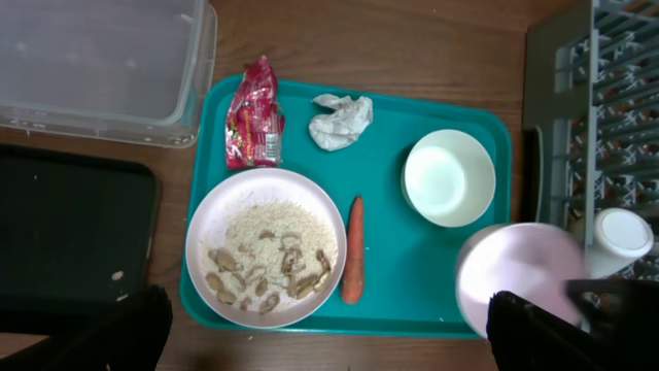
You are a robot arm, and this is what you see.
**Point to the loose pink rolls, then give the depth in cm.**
Not visible.

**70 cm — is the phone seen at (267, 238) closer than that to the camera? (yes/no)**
Not found.

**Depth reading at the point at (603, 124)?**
About 47.5 cm.

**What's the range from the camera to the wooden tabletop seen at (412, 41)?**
About 46.9 cm.

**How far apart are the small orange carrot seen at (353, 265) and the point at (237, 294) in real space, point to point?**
About 14.2 cm.

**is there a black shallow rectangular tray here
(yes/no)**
Yes.

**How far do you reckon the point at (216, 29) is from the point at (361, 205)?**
About 28.8 cm.

